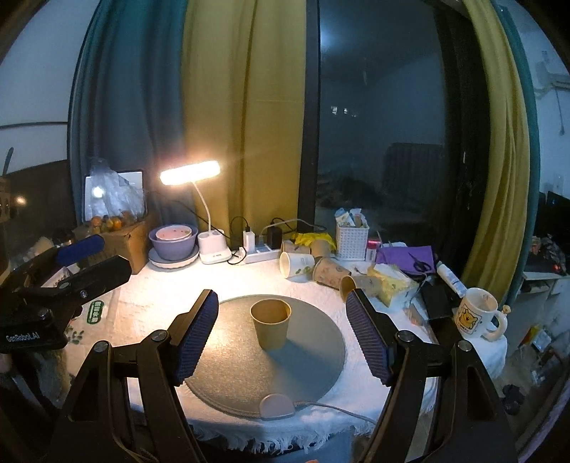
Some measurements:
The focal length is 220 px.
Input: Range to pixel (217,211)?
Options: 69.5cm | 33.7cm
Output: 69.5cm
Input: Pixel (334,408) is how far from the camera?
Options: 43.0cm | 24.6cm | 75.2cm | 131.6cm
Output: 24.6cm
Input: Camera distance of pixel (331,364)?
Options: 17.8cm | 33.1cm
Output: 33.1cm
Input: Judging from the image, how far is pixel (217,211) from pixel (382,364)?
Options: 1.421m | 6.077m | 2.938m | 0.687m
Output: 0.687m
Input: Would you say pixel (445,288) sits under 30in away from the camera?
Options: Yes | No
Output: Yes
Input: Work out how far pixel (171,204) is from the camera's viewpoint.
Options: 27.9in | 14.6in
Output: 27.9in
